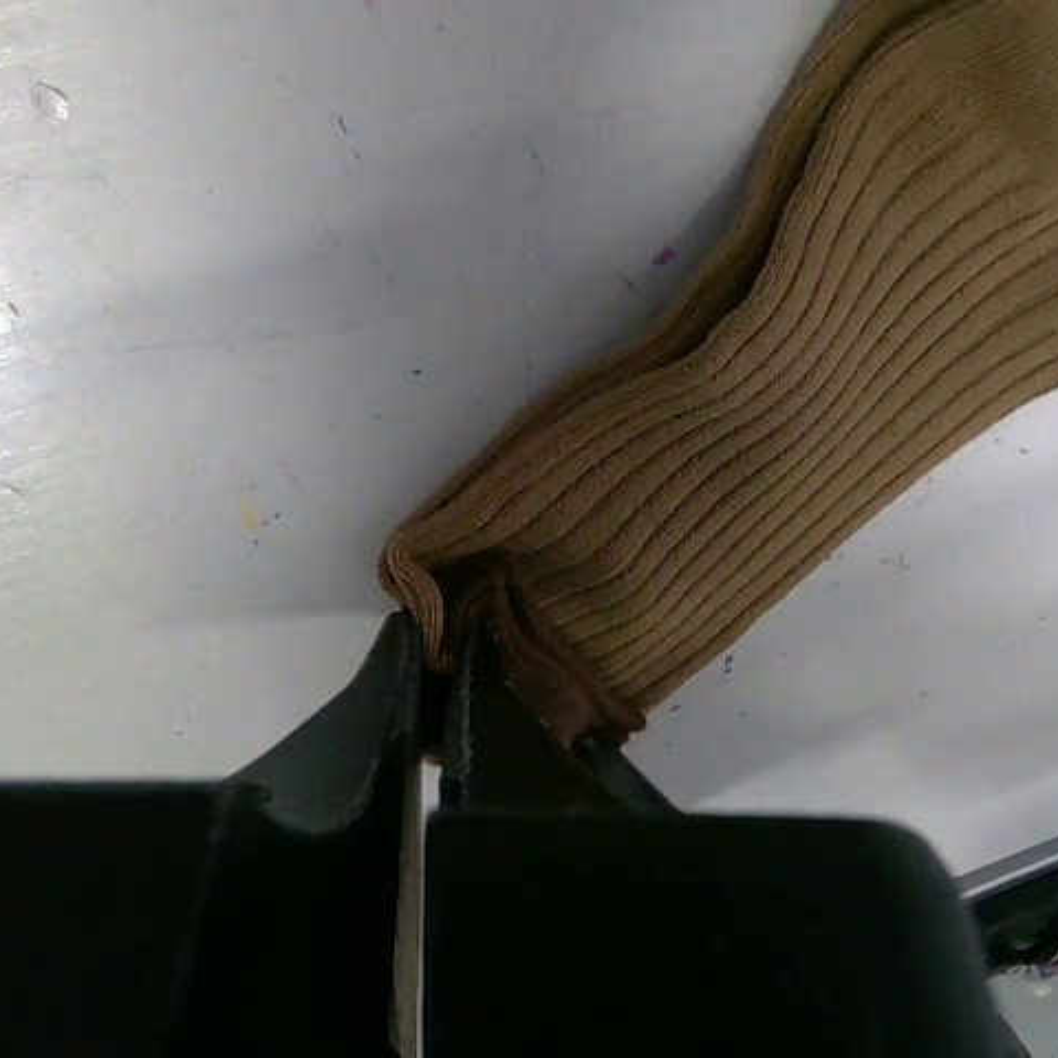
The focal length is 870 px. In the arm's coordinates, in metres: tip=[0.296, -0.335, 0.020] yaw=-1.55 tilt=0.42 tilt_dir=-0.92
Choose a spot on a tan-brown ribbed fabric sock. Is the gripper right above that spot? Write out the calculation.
Tan-brown ribbed fabric sock: pixel (968, 197)
Going straight down, the gripper lands at: (433, 600)
Offset right in the image ≈ 0.083 m
Offset up in the image ≈ 0.067 m
Image right, in the arm's axes = (cos(yaw), sin(yaw)) = (cos(-1.55), sin(-1.55)) = (0.021, -1.000)
Image up, in the arm's axes = (-sin(yaw), cos(yaw)) = (1.000, 0.021)
Move = offset right × image right + offset up × image up = 0.083 × (0.021, -1.000) + 0.067 × (1.000, 0.021) = (0.069, -0.082) m
New position = tip + move = (0.296, -0.335) + (0.069, -0.082) = (0.365, -0.417) m
Distance to move = √(0.069² + (-0.082)²) = 0.107 m
Lined up (within 0.02 m)? 0.107 ≥ 0.02, so no
